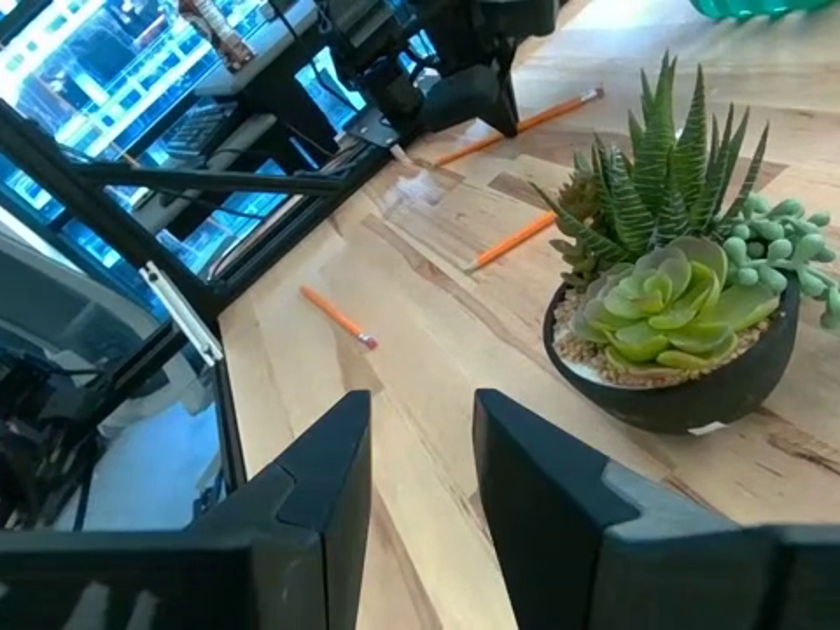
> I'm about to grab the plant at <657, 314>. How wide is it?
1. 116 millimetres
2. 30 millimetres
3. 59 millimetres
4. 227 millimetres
3
